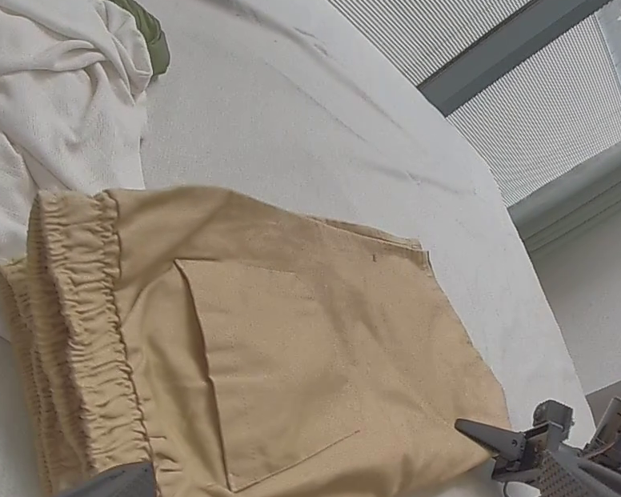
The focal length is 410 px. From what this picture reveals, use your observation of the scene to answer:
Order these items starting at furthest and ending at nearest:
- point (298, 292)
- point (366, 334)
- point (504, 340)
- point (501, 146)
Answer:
point (501, 146), point (504, 340), point (366, 334), point (298, 292)

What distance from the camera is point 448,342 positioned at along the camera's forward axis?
0.448m

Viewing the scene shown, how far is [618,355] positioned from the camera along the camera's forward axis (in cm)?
157.1

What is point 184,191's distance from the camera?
21.2 cm

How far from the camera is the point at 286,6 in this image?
2.229 feet

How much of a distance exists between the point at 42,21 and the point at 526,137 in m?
1.710

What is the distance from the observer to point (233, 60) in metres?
0.443

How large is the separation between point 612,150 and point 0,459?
205.0 centimetres

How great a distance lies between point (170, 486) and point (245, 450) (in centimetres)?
4.8

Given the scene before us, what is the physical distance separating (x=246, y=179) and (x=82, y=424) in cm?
26.0

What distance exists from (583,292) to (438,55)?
51.82 inches

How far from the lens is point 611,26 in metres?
1.139

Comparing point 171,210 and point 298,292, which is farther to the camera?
point 298,292

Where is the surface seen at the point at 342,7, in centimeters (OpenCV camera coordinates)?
(9.0, -75.0, 118.3)

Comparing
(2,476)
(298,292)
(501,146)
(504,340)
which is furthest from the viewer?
(501,146)

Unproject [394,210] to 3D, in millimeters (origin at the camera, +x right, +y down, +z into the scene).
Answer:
(116, -53, 565)

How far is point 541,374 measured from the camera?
721mm

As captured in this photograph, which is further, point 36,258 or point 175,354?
point 175,354

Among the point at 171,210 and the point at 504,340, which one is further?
the point at 504,340

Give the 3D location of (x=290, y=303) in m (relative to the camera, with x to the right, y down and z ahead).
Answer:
(-0.014, 0.038, 0.283)

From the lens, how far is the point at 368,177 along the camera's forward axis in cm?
55.3

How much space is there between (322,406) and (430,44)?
1403 mm

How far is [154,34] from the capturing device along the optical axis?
0.308 metres
